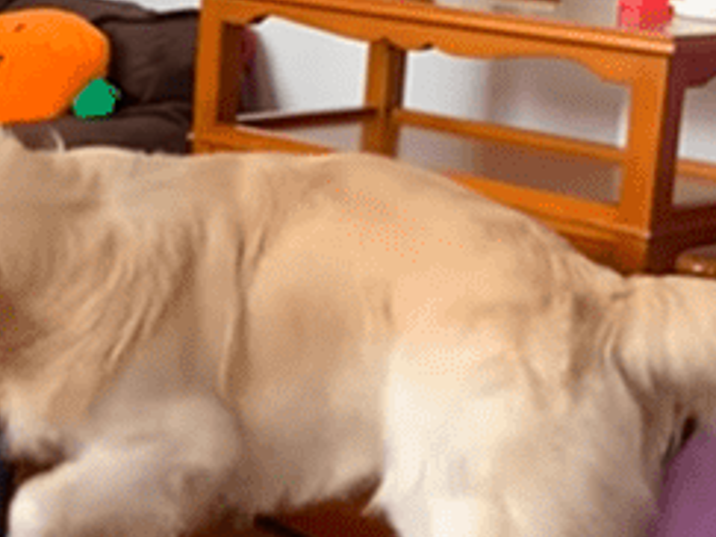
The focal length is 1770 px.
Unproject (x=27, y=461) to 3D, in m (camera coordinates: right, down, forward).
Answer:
(-0.38, 0.22, 2.01)

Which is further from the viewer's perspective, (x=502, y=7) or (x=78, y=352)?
(x=502, y=7)

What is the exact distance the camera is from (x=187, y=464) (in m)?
1.75

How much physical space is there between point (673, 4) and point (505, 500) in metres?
0.96

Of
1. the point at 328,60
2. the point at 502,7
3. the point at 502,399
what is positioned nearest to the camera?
the point at 502,399

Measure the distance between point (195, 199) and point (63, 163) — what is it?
14 centimetres

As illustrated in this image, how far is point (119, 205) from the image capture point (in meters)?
1.78

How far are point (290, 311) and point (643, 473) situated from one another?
0.39m

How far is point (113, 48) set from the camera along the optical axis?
3.00 meters

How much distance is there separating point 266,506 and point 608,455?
0.38 meters

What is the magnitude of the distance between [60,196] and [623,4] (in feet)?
3.09

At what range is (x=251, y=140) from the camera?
8.40ft

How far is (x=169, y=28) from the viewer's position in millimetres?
3035

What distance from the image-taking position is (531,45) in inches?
88.4

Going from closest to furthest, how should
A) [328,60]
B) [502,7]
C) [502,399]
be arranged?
[502,399], [502,7], [328,60]

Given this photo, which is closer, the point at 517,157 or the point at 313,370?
the point at 313,370

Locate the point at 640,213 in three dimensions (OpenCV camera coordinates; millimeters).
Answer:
(333, -64, 2158)

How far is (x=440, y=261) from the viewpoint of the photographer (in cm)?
177

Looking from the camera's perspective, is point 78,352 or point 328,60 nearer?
point 78,352

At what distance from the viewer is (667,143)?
214cm

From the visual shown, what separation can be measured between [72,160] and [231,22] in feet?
2.63

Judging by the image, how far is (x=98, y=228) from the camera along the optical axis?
176cm

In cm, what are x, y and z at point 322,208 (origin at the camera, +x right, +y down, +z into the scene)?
(-4, -6, 182)
